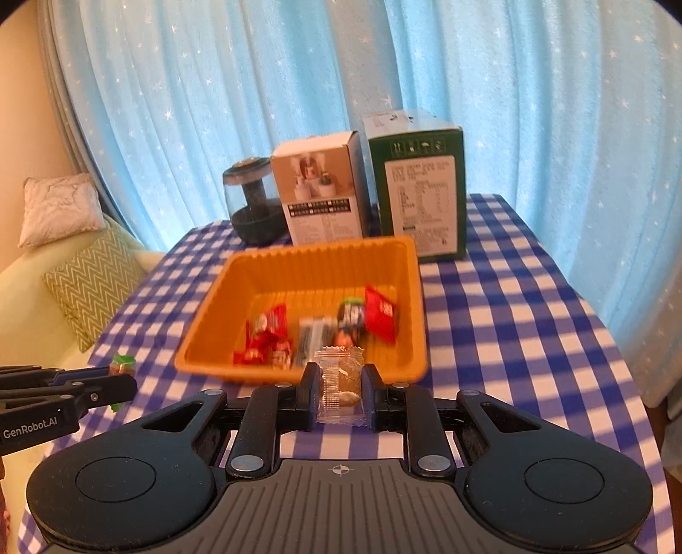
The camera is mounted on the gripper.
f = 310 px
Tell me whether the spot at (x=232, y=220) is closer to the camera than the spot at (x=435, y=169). No.
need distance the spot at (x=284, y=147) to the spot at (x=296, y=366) 0.378 metres.
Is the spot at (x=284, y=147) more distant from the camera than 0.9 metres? No.
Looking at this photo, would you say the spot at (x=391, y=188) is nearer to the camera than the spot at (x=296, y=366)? No.
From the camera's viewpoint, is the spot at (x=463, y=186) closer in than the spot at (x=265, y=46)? Yes.
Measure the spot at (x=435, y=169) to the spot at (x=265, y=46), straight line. 0.588 metres.
